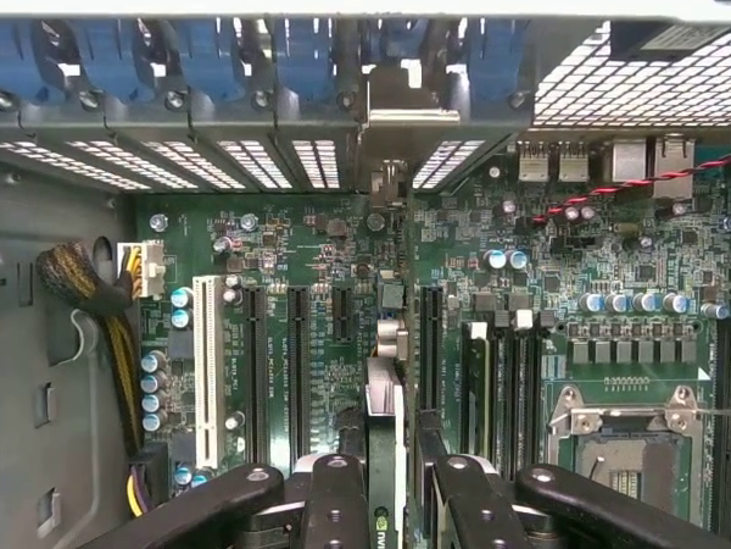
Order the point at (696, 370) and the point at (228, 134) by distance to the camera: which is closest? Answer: point at (228, 134)
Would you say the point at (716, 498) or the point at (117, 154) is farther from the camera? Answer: point at (716, 498)
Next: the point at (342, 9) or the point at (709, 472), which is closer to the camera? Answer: point at (342, 9)
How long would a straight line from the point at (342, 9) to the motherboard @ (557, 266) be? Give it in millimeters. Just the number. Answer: 183
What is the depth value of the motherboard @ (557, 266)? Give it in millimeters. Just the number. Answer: 226
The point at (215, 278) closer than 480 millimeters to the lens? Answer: yes
